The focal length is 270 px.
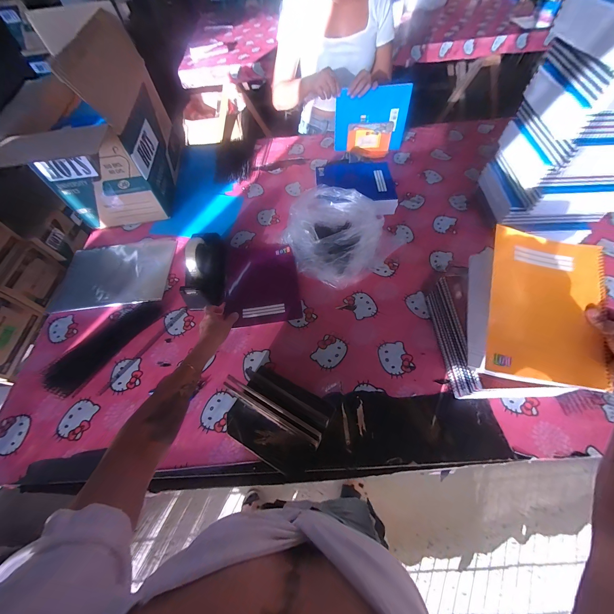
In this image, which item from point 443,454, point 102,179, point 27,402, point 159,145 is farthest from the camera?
point 159,145

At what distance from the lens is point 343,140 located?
1.035 m

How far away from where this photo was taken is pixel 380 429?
1.796ft

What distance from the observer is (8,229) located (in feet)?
5.079

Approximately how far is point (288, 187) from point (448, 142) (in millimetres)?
692

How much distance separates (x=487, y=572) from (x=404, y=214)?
58.16 inches

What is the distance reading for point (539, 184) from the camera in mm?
621

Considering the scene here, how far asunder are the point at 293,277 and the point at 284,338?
179 mm

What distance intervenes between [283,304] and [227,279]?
0.171 meters

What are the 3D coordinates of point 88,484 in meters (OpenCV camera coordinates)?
(-0.267, 0.217, 0.325)

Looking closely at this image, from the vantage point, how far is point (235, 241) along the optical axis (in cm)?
85.0

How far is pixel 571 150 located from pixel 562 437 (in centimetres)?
57.7

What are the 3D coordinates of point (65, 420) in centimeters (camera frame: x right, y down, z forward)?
(-54.1, 25.5, 59.6)

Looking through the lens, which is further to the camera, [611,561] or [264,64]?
[264,64]

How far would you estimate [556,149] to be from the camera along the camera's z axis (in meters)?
0.570

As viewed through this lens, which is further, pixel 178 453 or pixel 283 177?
pixel 283 177

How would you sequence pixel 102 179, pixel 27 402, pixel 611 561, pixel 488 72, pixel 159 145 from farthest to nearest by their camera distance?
pixel 488 72 > pixel 159 145 > pixel 102 179 > pixel 27 402 > pixel 611 561

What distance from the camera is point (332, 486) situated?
4.035ft

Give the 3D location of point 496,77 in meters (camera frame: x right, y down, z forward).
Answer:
(1.401, -1.697, 1.967)

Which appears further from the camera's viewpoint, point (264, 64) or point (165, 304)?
point (264, 64)

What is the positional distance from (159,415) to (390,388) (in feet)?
1.473

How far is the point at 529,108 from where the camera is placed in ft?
2.066

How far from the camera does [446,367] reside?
0.588 m
